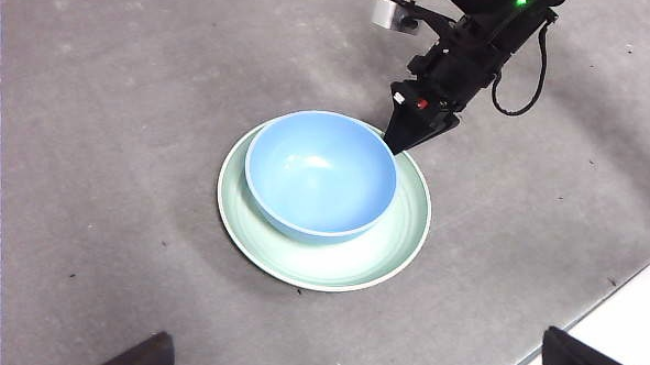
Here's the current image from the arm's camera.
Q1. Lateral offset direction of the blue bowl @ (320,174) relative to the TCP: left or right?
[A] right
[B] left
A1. B

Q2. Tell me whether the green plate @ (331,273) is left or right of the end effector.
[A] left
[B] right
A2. A

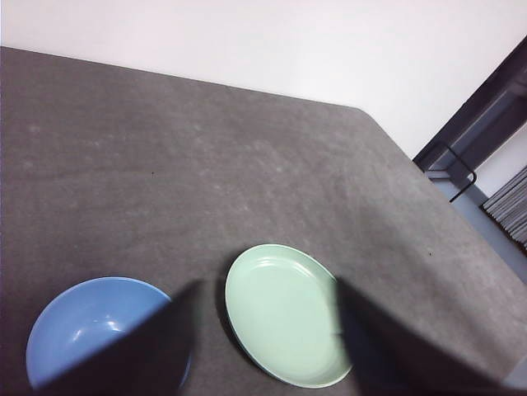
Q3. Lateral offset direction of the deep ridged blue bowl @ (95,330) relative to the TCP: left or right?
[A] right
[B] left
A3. B

